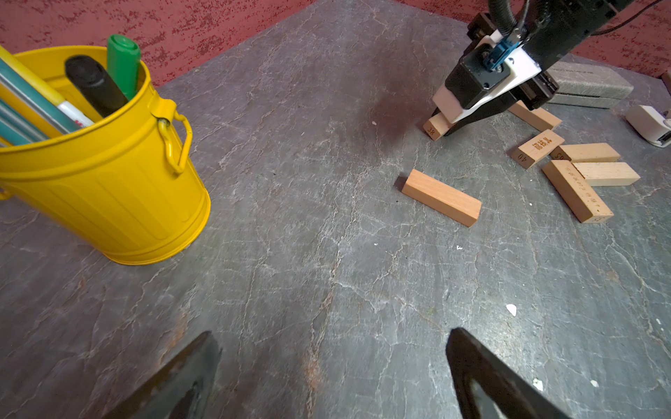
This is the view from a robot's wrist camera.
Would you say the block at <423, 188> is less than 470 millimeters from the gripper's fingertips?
Yep

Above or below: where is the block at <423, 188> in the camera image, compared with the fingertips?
Above

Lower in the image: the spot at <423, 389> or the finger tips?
The spot at <423, 389>

